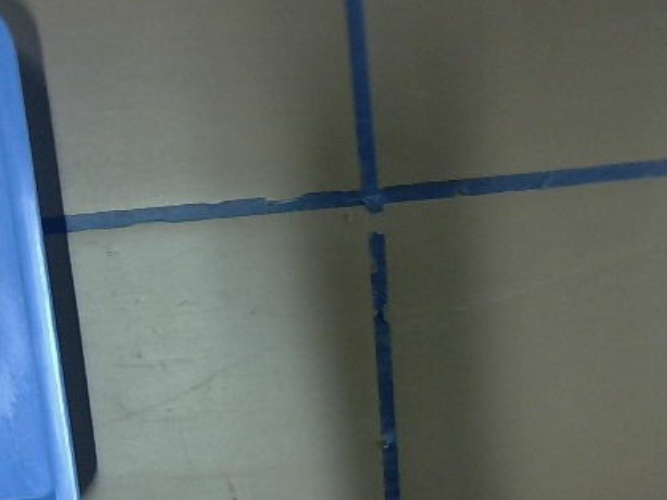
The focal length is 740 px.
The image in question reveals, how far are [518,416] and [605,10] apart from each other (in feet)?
0.77

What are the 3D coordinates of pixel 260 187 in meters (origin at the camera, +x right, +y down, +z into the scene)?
(-0.041, -0.035, 0.408)

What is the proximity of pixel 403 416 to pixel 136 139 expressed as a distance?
0.23 meters

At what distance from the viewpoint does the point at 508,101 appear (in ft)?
1.36

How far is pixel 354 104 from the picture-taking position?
405mm

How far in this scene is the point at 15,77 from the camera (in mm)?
365

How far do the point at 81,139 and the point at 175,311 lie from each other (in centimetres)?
10.8

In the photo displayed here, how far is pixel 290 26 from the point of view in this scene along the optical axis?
0.39m

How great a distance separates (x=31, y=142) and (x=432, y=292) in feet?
0.78

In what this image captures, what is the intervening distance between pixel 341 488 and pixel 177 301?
15.5 centimetres

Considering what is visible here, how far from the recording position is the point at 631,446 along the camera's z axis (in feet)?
1.53

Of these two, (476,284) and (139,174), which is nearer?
(139,174)

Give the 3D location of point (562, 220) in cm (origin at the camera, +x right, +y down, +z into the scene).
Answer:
(12.9, -1.6, 43.1)

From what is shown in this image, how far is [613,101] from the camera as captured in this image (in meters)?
0.42

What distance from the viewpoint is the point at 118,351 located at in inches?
16.48

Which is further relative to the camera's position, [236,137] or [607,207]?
[607,207]

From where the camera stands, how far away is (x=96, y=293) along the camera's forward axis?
0.41m

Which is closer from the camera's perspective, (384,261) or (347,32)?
(347,32)

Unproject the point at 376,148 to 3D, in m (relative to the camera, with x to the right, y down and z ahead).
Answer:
(0.023, -0.055, 0.411)

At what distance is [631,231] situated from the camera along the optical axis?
0.44m

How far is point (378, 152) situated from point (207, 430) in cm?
19.2
